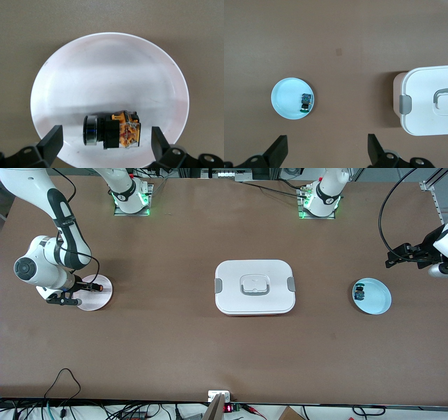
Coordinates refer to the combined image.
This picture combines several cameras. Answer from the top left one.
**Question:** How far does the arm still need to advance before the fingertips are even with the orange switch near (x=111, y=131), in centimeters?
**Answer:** Around 0.8 centimeters.

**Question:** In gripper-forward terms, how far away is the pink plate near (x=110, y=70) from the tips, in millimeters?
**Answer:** Around 25 millimeters.

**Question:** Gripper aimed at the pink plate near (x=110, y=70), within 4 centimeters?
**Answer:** No.

